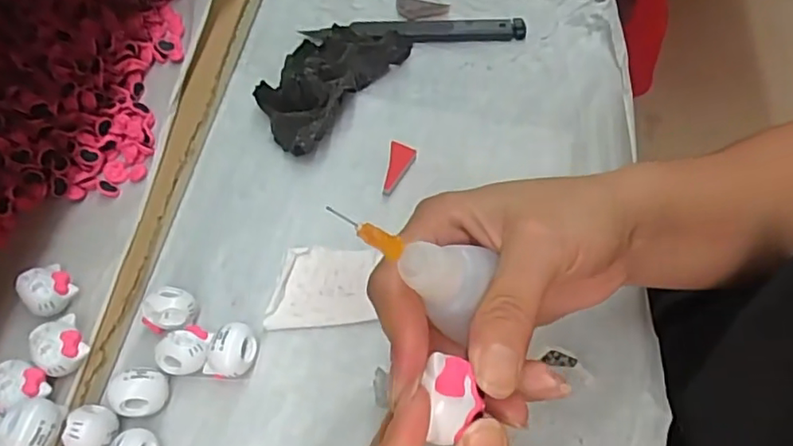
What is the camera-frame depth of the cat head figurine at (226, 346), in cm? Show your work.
Edges: (208, 349), (258, 349)
Real size across the view ≈ 2.4 cm
Size in the image = 258 - 208 = 50 px
Focal length ≈ 600 px
Depth = focal length × real size / size in the image = 600 × 2.4 / 50 = 28.8 cm
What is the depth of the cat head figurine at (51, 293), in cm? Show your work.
Edges: (30, 268), (60, 313)
Real size across the view ≈ 2.6 cm
Size in the image = √((60 - 30)² + (313 - 268)²) = 54 px
Depth = focal length × real size / size in the image = 600 × 2.6 / 54 = 28.9 cm
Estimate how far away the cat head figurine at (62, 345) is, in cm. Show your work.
Edges: (31, 359), (82, 337)
Real size across the view ≈ 2.5 cm
Size in the image = √((82 - 31)² + (359 - 337)²) = 56 px
Depth = focal length × real size / size in the image = 600 × 2.5 / 56 = 26.8 cm
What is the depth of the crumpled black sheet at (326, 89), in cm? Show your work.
Edges: (278, 144), (394, 32)
Real size across the view ≈ 10.1 cm
Size in the image = √((394 - 278)² + (144 - 32)²) = 161 px
Depth = focal length × real size / size in the image = 600 × 10.1 / 161 = 37.6 cm
